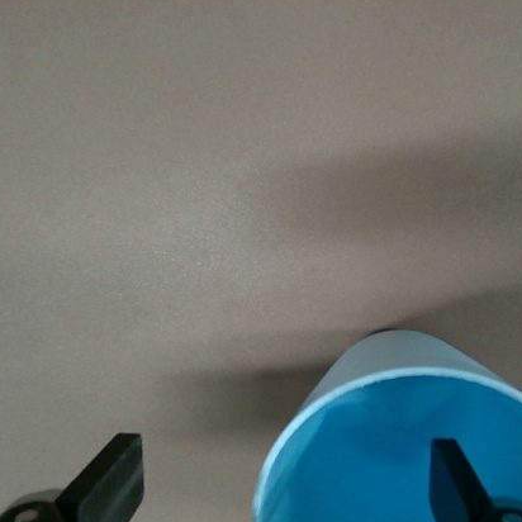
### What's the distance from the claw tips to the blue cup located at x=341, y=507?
2.3 centimeters

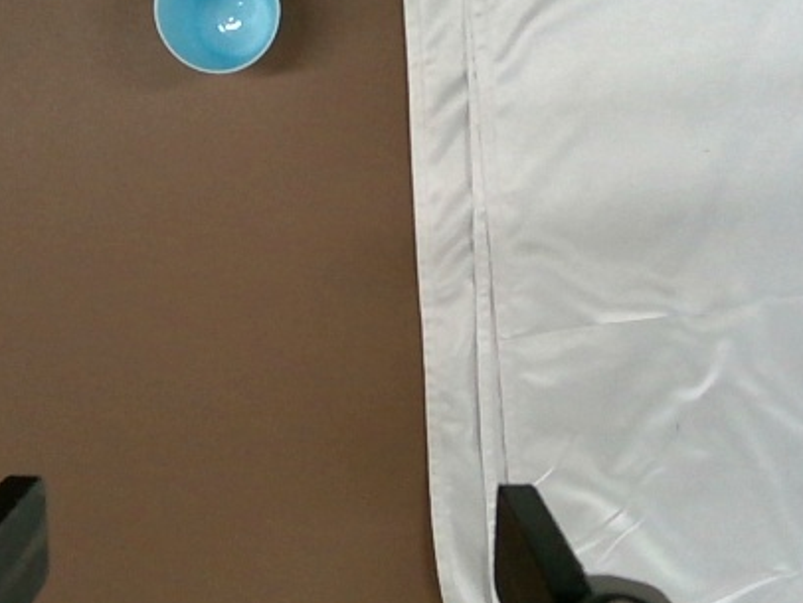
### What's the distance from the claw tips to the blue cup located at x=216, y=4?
43.2 centimeters

